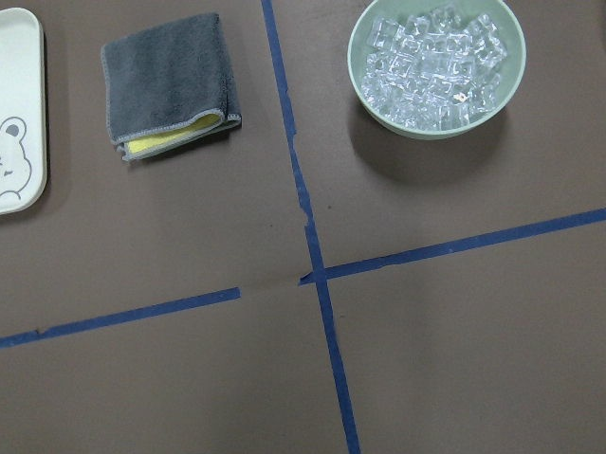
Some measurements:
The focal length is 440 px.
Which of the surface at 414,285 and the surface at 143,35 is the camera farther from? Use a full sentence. Measured from the camera, the farther of the surface at 414,285 and the surface at 143,35 is the surface at 143,35.
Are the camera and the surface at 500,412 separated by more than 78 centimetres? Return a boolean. false
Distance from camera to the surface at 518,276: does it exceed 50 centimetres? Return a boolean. false
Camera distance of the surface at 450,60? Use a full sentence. Relative to the camera, the surface at 450,60 sits at a depth of 35.8 centimetres.
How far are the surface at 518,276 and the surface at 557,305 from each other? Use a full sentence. Taking depth into account, the surface at 518,276 and the surface at 557,305 are 3.6 centimetres apart.
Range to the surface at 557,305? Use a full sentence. The z-distance from the camera to the surface at 557,305 is 34.9 centimetres.
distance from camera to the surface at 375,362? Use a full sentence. The estimated depth of the surface at 375,362 from the camera is 36.0 centimetres.
